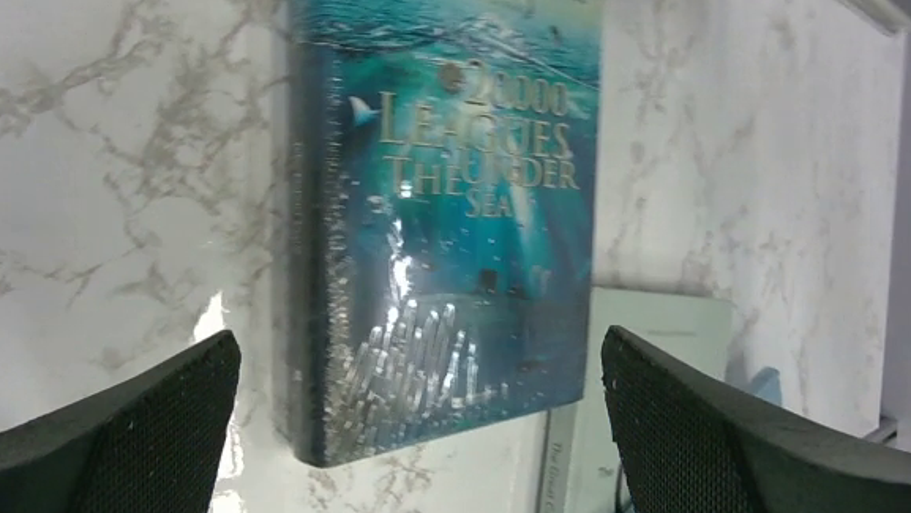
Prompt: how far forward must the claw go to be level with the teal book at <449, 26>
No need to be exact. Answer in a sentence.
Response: Moving straight along its axis, the tool tip reaches the level of the teal book at <449, 26> after 146 millimeters.

